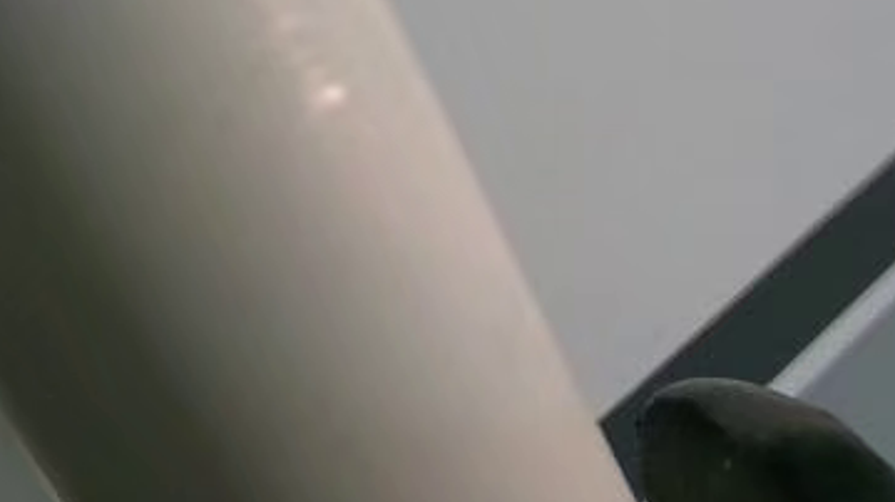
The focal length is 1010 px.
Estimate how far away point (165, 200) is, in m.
0.054
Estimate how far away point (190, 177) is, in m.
0.054
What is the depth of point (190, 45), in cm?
5.4
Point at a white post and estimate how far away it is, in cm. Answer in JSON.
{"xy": [229, 209], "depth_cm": 5.4}
